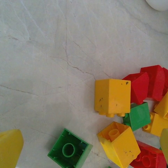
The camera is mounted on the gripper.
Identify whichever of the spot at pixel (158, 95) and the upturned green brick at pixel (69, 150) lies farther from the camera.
the spot at pixel (158, 95)
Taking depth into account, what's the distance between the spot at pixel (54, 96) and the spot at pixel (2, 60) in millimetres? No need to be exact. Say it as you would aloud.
sixty-two millimetres
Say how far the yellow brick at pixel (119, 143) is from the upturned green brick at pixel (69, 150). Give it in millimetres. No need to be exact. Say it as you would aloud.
fifty-six millimetres
